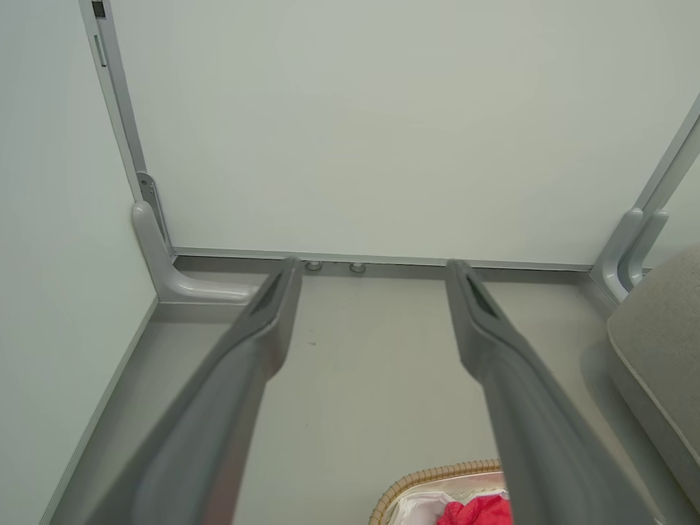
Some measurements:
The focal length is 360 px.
> Estimate depth: pixel (319, 486).
Its depth is about 48.0 cm.
> What's the distance to pixel (307, 36) from the camera position?
Around 49.1 cm.
> What distance is there between pixel (92, 176) and pixel (319, 486)?
My estimate is 48.0 cm.
> Measure the straight-line distance from pixel (307, 36) to pixel (52, 288).
About 44.2 cm.
> What depth does the camera see pixel (389, 165) at?
Estimated at 62.2 cm.
> What depth would a depth sensor at the camera report for pixel (52, 288)?
I'd estimate 35.8 cm.
